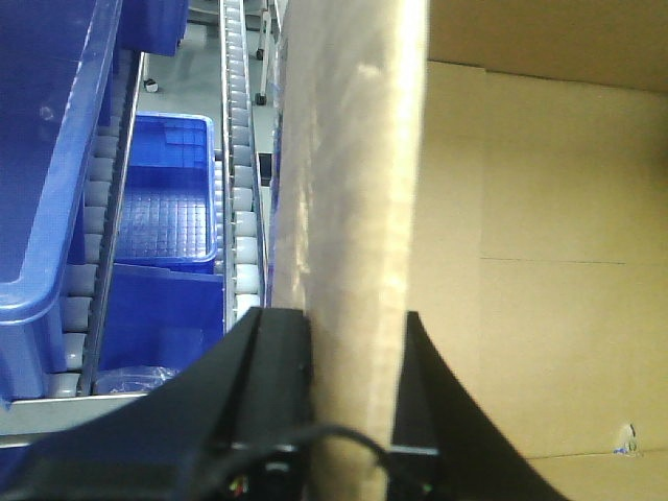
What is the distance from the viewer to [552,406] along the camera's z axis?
0.342 metres

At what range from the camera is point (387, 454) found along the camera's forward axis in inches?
2.95

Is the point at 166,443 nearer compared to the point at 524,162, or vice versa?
the point at 166,443

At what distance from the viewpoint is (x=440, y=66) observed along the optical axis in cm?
34.2

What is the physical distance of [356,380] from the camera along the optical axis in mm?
79

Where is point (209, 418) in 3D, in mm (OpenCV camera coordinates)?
(-16, 26, 72)

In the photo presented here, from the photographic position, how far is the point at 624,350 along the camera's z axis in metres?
0.359

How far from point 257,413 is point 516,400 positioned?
0.300 meters

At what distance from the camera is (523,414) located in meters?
0.336

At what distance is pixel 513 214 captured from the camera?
1.162 feet

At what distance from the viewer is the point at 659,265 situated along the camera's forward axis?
0.371 m

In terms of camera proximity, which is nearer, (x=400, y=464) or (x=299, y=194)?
(x=400, y=464)

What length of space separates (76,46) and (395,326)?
25.40 inches

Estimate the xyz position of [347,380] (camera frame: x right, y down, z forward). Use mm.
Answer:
(4, 24, 80)

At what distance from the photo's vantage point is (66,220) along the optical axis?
321 mm

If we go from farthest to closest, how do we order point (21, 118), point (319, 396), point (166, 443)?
point (21, 118)
point (319, 396)
point (166, 443)

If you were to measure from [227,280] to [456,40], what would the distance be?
333mm

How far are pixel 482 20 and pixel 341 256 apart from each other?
0.854ft

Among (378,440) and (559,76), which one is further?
(559,76)

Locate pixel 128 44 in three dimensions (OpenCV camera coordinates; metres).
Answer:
(-0.247, -0.234, 0.661)

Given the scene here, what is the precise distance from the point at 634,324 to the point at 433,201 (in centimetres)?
16.8

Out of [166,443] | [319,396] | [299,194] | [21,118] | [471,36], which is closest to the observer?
[166,443]

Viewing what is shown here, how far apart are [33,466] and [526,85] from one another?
1.210ft
